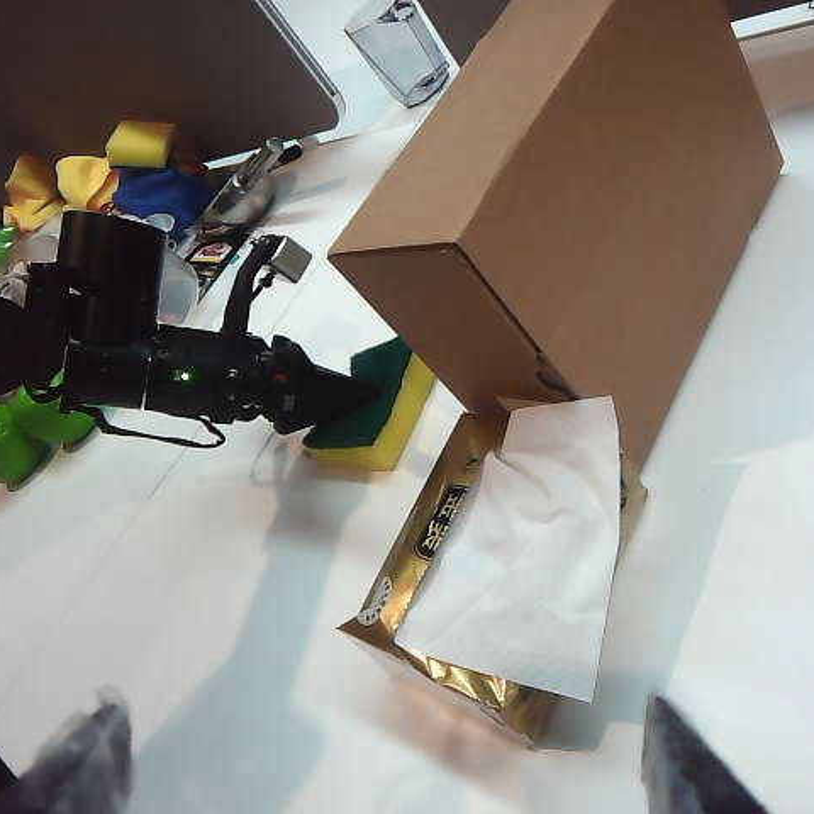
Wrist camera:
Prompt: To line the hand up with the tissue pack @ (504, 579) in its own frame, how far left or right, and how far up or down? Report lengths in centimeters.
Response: right 2.3 / down 15.9

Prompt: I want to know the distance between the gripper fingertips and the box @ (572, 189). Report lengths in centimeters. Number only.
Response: 28.4

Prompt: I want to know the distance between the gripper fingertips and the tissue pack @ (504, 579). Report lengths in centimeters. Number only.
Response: 24.6

